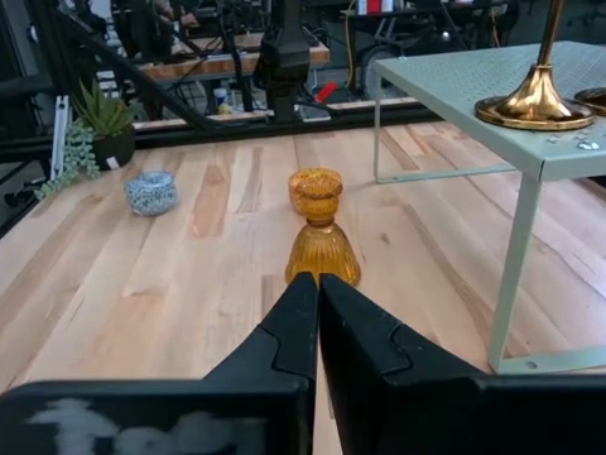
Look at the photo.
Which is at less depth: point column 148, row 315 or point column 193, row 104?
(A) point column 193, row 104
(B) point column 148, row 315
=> B
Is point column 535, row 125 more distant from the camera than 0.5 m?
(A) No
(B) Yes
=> A
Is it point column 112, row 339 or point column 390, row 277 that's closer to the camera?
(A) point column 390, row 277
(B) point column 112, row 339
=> B
